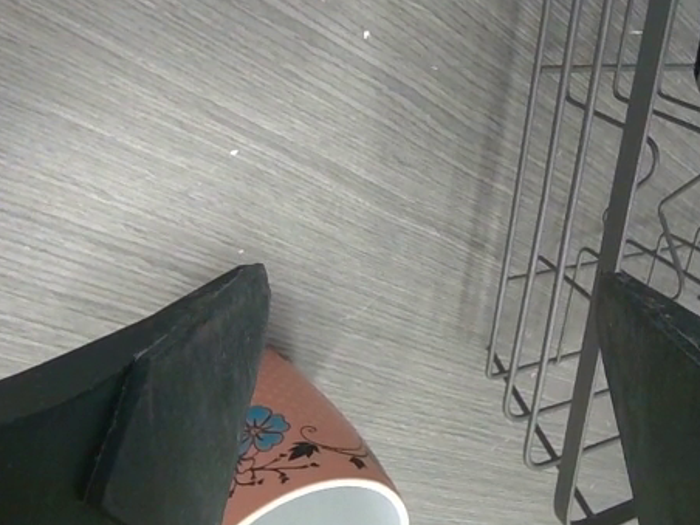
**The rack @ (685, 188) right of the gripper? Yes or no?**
Yes

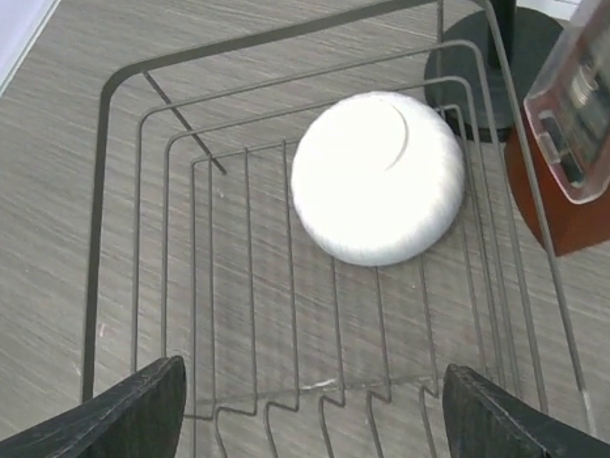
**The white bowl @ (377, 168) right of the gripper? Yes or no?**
Yes

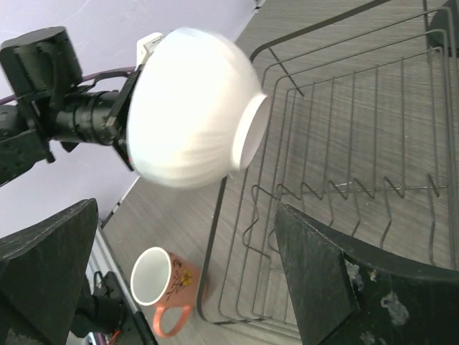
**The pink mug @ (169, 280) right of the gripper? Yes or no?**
No

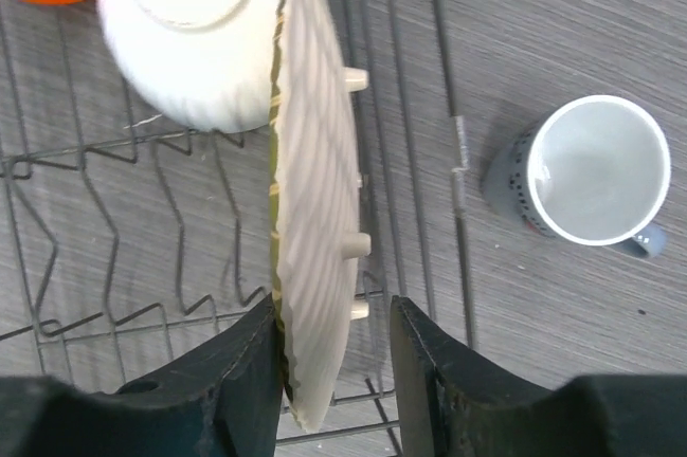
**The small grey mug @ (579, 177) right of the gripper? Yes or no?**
Yes

